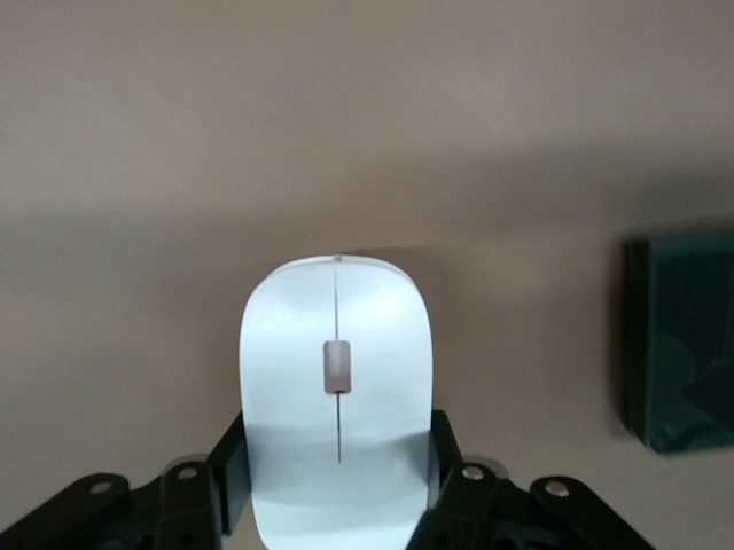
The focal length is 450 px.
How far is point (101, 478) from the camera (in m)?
0.108
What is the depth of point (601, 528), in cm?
9.6
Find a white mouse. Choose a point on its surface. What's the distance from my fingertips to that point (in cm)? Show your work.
Where the fingertips would meet: pixel (342, 447), depth ≈ 16.4 cm
White mouse: pixel (335, 337), depth ≈ 12.3 cm
Forward = object depth − fingertip depth = 12.3 − 16.4 = -4.1 cm
Right of the fingertips ≈ 0.1 cm
Down from the fingertips ≈ -4.6 cm
Straight-line distance = √(forward² + right² + down²) = √((-4.1)² + 0.1² + (-4.6)²) = 6.2 cm
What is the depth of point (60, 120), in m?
0.142
